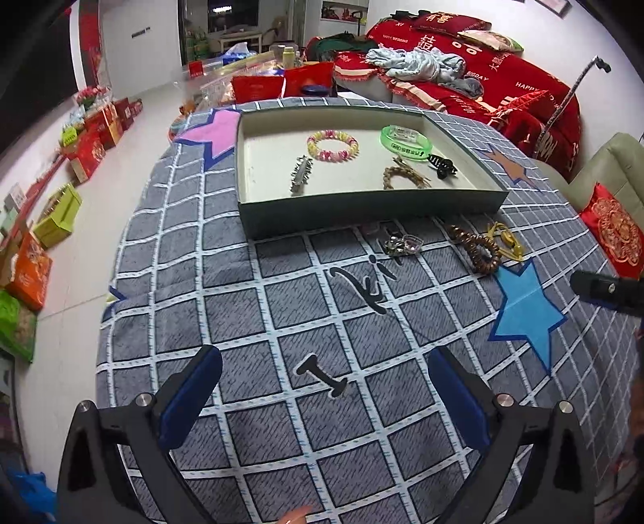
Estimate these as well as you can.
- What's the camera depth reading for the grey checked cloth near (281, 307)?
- 162 mm.
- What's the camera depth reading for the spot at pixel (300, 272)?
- 177 mm.
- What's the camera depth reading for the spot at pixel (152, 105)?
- 2038 mm.
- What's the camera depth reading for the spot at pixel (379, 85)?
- 1325 mm.
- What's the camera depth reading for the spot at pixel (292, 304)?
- 164 mm.
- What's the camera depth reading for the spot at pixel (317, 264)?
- 181 mm.
